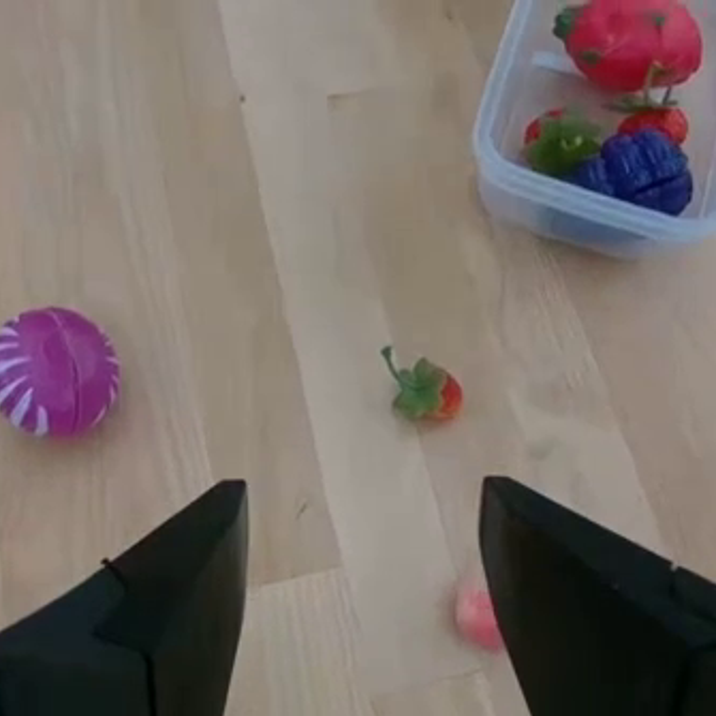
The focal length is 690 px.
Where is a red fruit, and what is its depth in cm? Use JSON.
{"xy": [631, 39], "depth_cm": 34.8}
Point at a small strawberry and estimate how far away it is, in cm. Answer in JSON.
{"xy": [428, 398], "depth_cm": 30.5}
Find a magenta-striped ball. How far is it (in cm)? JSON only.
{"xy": [52, 372], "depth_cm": 27.5}
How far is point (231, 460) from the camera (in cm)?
30.5
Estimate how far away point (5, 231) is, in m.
0.34
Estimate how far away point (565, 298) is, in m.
0.34
